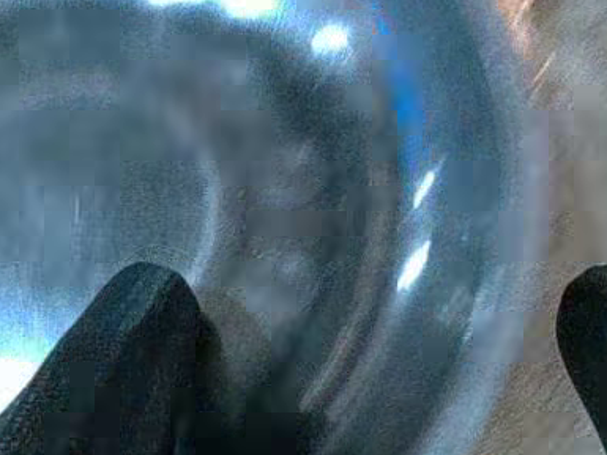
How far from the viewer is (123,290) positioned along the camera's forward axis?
0.09 m

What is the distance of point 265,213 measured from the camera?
12.5cm

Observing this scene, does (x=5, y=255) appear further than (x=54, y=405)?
Yes

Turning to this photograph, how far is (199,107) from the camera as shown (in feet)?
0.44

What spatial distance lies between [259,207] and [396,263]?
30mm

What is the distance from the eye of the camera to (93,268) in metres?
0.12

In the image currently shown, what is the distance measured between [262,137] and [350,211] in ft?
0.08

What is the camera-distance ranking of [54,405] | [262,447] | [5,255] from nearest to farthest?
[54,405] → [262,447] → [5,255]

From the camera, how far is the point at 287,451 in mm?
100

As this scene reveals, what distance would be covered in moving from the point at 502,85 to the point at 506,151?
0.038 feet

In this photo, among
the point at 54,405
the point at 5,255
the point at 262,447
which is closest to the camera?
the point at 54,405

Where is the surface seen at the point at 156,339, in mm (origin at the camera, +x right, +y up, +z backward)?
(-19, -15, -84)

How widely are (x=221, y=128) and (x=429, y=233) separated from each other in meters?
0.05

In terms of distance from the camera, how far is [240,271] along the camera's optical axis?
11.9cm

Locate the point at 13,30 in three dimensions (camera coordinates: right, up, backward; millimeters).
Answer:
(-63, 43, -140)

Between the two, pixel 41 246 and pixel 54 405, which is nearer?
pixel 54 405

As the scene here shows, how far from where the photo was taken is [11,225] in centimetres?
12.5

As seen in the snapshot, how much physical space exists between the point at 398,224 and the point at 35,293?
0.07 metres

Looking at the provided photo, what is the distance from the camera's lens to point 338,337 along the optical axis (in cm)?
11.0

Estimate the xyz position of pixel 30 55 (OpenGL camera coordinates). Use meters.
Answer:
(-0.059, 0.037, -0.139)

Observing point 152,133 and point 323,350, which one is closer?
point 323,350

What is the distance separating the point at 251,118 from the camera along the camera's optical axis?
13.1 cm

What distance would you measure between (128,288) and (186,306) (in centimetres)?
1.5
